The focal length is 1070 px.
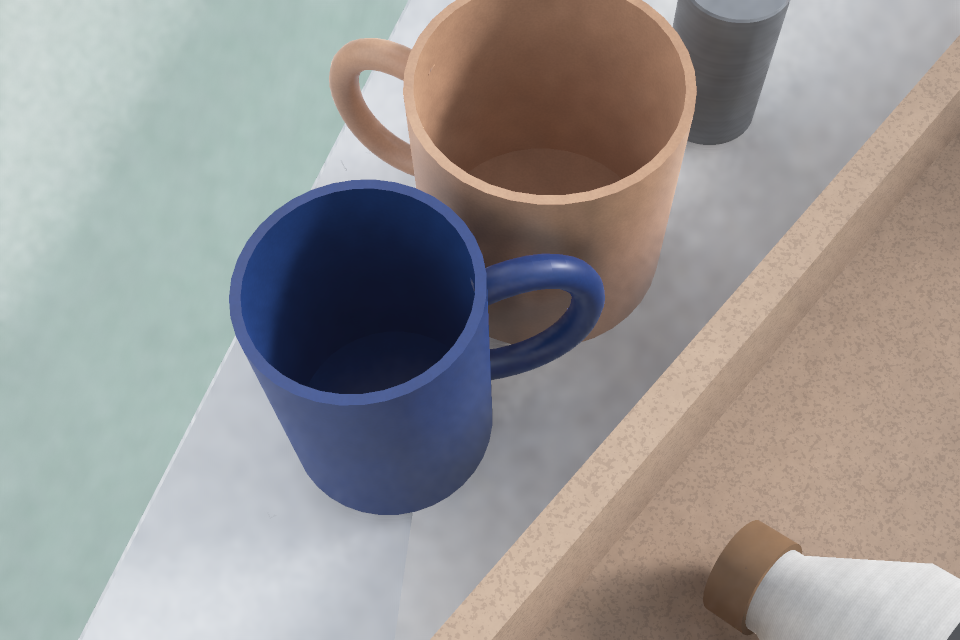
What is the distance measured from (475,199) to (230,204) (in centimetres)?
55.6

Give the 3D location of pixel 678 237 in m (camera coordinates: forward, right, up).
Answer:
(0.387, 0.072, 0.030)

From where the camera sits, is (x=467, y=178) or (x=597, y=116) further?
(x=597, y=116)

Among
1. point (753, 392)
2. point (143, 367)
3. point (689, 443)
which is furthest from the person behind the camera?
point (143, 367)

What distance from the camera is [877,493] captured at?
338mm

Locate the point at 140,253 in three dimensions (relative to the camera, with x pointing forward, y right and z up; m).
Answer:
(0.708, -0.225, 0.044)

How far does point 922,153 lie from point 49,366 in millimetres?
508

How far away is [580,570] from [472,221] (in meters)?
0.10

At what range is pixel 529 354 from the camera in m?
0.34

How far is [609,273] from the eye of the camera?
0.33 m

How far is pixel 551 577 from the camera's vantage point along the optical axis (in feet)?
0.87

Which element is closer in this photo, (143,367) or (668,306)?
(668,306)

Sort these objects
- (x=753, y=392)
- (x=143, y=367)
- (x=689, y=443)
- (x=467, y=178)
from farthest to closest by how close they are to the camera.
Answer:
(x=143, y=367)
(x=753, y=392)
(x=689, y=443)
(x=467, y=178)

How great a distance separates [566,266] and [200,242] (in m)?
0.55

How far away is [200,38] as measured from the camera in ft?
2.30

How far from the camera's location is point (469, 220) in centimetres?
30.9

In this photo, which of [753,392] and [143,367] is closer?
[753,392]

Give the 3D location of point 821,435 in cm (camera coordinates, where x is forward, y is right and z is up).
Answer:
(34.7, 11.1, -3.8)

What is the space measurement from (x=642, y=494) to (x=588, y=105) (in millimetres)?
141

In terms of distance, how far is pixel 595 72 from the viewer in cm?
35.7

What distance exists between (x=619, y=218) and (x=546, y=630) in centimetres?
12.5

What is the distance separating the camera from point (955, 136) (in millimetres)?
401

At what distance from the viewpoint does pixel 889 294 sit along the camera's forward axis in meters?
0.37
